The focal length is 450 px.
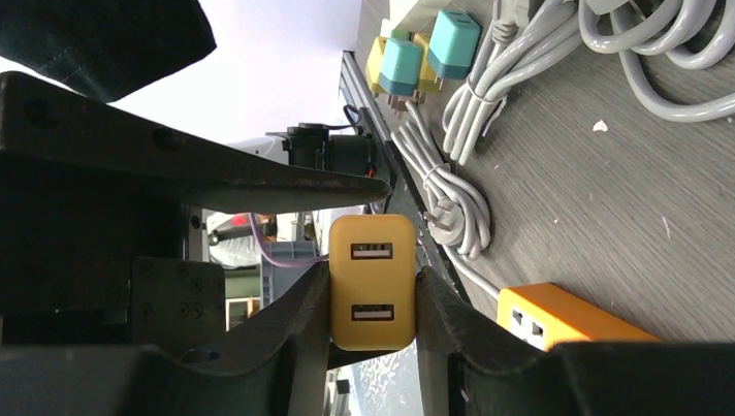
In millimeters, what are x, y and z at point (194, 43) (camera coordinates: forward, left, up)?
(160, 61, 58)

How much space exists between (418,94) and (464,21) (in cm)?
10.2

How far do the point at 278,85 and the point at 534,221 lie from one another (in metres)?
0.710

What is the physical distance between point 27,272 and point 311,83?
0.826m

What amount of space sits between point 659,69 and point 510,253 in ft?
0.515

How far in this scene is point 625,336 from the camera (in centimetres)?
20.2

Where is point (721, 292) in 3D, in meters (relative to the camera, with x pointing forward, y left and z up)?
(0.170, -0.140, -0.033)

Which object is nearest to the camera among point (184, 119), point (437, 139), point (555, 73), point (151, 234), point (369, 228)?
point (369, 228)

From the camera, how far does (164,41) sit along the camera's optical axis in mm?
154

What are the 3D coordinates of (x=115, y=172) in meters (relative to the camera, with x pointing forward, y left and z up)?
(0.127, 0.071, 0.010)

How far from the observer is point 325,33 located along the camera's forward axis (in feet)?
2.767

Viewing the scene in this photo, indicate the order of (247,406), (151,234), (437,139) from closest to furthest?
(247,406) < (151,234) < (437,139)

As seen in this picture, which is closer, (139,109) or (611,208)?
(611,208)

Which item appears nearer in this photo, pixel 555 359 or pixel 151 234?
pixel 555 359

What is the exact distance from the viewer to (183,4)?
15.5 centimetres

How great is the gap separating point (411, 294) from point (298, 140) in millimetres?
473

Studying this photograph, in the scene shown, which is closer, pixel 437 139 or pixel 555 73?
pixel 555 73

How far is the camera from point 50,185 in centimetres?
12.6

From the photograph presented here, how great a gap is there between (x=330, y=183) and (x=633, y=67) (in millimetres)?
154

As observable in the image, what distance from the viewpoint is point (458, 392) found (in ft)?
0.241

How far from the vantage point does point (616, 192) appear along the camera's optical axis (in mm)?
220

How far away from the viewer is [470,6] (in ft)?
1.211

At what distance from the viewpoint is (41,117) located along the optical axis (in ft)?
0.386
